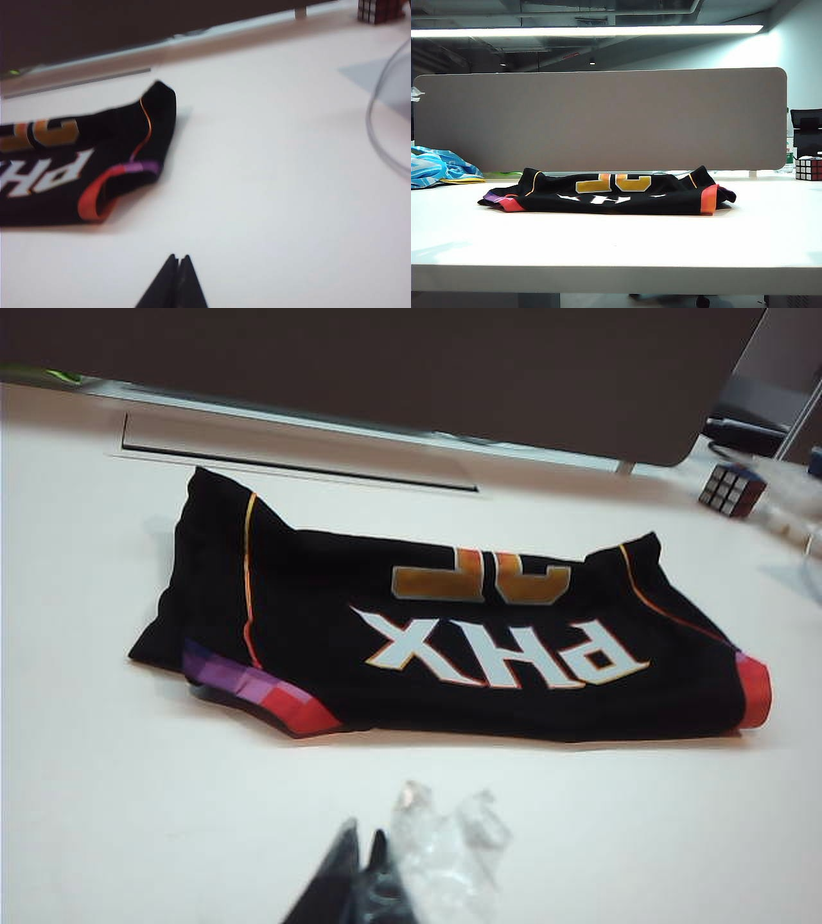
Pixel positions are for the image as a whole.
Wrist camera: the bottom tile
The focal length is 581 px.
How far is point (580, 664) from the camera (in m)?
0.420
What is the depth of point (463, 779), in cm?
31.3
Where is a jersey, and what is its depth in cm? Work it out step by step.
Location: (449, 642)
Endpoints: (166, 590), (770, 678)
Span in the image = √((770 − 166)² + (678 − 590)²) = 610 px
Actual span ≈ 42.1 cm
Depth = focal length × actual span ÷ span in the image = 581 × 42.1 ÷ 610 = 40.1 cm
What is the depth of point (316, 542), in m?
0.413
